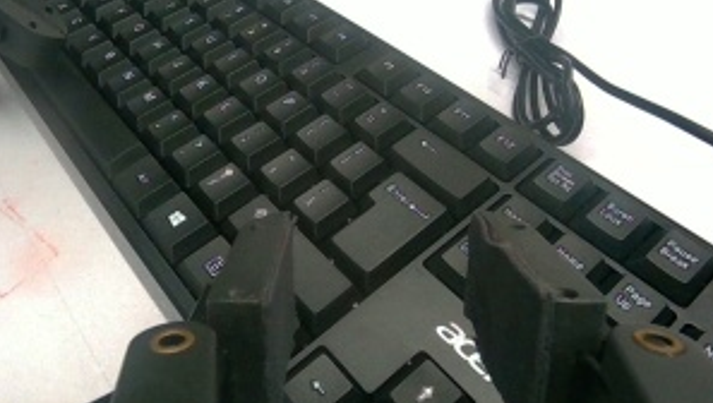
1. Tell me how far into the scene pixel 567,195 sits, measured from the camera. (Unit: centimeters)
Looks like 16.0 centimeters.
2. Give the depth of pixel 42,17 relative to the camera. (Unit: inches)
8.2 inches from the camera.
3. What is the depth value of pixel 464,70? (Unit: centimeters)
Estimated at 23.9 centimeters.
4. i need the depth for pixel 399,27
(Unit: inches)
I'd say 10.3 inches.
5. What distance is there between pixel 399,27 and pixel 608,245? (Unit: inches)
Approximately 6.1 inches.
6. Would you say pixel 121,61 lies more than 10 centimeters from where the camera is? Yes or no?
yes
